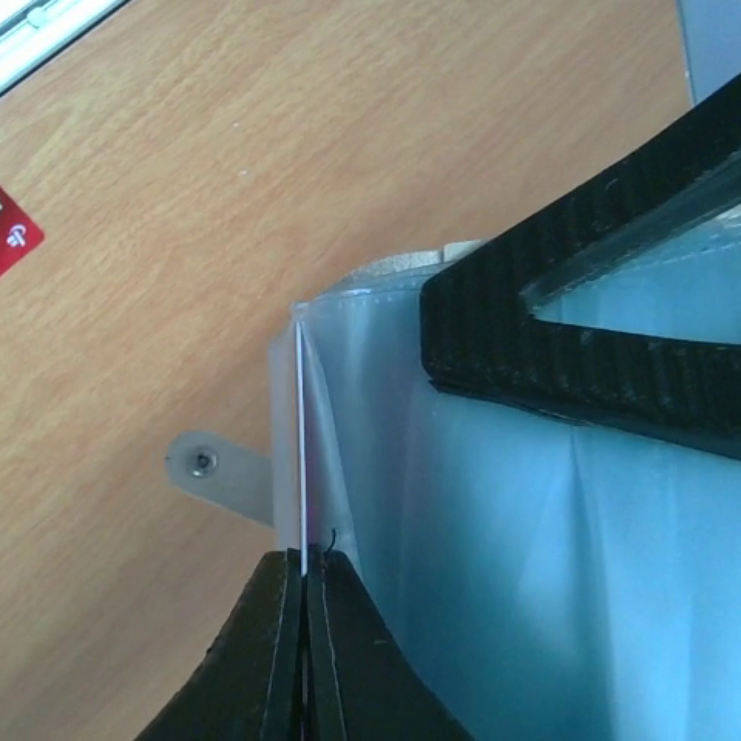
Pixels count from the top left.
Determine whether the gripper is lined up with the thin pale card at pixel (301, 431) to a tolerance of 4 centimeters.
yes
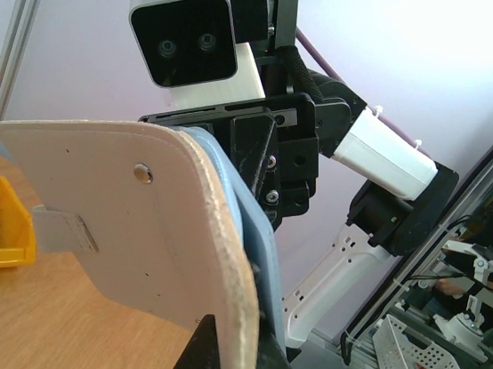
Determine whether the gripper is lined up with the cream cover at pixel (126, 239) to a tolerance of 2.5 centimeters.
no
